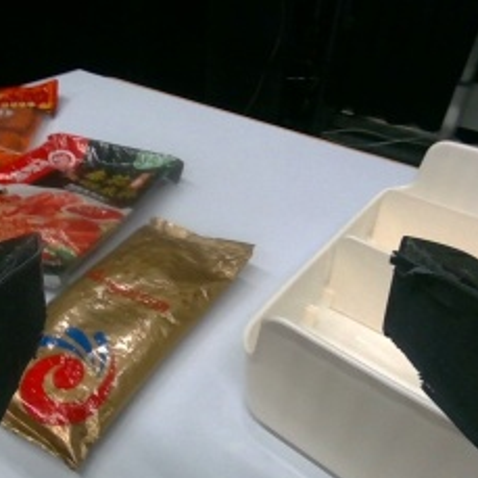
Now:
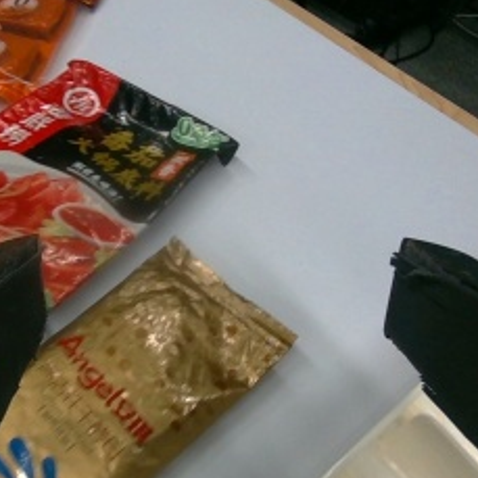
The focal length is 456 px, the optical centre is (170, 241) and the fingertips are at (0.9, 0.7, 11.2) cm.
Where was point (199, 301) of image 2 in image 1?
[180, 243]
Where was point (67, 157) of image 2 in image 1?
[62, 182]
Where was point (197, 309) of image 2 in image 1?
[181, 246]
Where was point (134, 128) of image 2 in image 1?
[105, 167]
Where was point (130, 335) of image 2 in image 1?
[138, 263]
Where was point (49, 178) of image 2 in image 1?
[52, 193]
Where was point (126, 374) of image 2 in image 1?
[141, 282]
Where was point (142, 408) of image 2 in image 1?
[159, 296]
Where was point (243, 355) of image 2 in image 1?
[220, 263]
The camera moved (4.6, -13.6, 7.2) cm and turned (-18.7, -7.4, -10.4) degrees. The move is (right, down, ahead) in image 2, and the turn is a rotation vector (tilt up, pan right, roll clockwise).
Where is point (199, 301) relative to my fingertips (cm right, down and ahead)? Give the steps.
Match in image 1: (180, 243)
Lens distortion: small
Corrected for the turn = (180, 243) rotated by (18.7, 7.4, 10.4) degrees = (255, 96)
Parallax in y = 96 − 301 = -205 px
Pixels from centre = 96 − 241 = -145 px
Depth = (focal length × move down − pixels from centre × move ahead) ÷ parallax = (456 × (-13.6) − (-145) × 7.2) ÷ (-205) = (-6201.6 − (-1044)) ÷ (-205) = -5157.6 ÷ (-205) = 25.2 cm
Right of the camera = (x − centre x) × depth ÷ focal length = (199 − 170) × 25.2 ÷ 456 = 1.6 cm
Down from the camera = (y − centre y) × depth ÷ focal length = (301 − 241) × 25.2 ÷ 456 = 3.3 cm
From the fingertips = (right, down, depth) − fingertips = (1.6, 3.3, 25.2) − (0.9, 0.7, 11.2) = (0.7, 2.6, 14.0) cm
Would the fingertips close on that exact spot? no
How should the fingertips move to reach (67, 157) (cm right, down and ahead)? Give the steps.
Match in image 1: (62, 182)
Lens distortion: small
Corrected for the turn = (62, 182) rotated by (18.7, 7.4, 10.4) degrees = (142, 6)
Parallax in y = 6 − 157 = -151 px
Pixels from centre = 6 − 241 = -235 px
Depth = (focal length × move down − pixels from centre × move ahead) ÷ parallax = (456 × (-13.6) − (-235) × 7.2) ÷ (-151) = (-6201.6 − (-1692)) ÷ (-151) = -4509.6 ÷ (-151) = 29.9 cm
Right of the camera = (x − centre x) × depth ÷ focal length = (67 − 170) × 29.9 ÷ 456 = -6.8 cm
Down from the camera = (y − centre y) × depth ÷ focal length = (157 − 241) × 29.9 ÷ 456 = -5.5 cm
From the fingertips = (right, down, depth) − fingertips = (-6.8, -5.5, 29.9) − (0.9, 0.7, 11.2) = (-7.7, -6.2, 18.7) cm
Would the fingertips close on that exact spot? no
